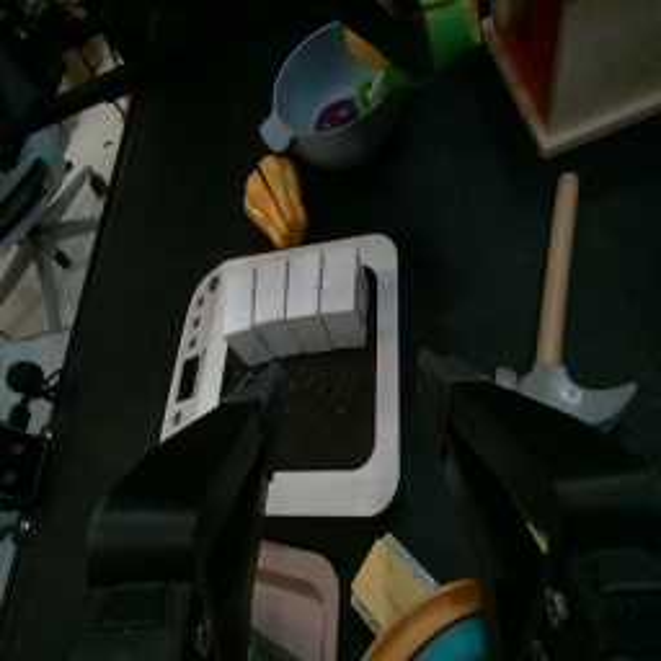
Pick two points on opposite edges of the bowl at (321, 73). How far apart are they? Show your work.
Actual size ≈ 11.4 cm
Opposite edges: (284, 65), (374, 154)
Apparent size = √((374 - 284)² + (154 - 65)²) = 127 px
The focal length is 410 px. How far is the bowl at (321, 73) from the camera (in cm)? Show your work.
Distance from the camera = focal length · actual size / apparent size = 410 · 11.4 / 127 = 36.8 cm
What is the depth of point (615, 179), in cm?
28.8
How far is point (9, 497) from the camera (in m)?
0.32
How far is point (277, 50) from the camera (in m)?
0.49
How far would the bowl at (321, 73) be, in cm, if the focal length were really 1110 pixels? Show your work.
Distance from the camera = focal length · actual size / apparent size = 1110 · 11.4 / 127 = 99.6 cm
